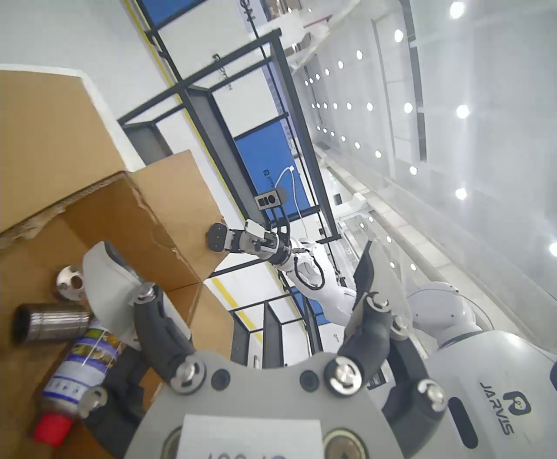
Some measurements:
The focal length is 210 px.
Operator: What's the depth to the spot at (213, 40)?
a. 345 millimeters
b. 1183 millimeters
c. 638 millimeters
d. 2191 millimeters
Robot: d. 2191 millimeters
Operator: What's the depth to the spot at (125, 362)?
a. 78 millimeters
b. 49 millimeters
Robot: a. 78 millimeters
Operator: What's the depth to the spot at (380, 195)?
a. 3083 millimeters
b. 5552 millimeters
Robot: b. 5552 millimeters
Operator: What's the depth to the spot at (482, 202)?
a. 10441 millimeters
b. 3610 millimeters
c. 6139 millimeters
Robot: b. 3610 millimeters
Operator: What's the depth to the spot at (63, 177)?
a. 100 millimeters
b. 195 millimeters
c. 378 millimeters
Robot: b. 195 millimeters
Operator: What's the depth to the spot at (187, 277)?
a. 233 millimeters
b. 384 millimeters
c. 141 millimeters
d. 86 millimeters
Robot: b. 384 millimeters
